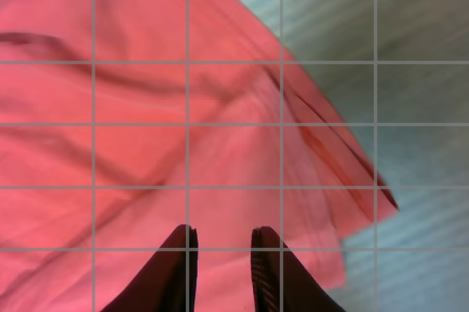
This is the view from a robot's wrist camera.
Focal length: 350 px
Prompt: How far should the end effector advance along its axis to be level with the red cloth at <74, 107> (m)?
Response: 0.159 meters from the fingertips.

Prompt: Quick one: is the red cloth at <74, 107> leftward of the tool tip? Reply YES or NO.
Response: YES

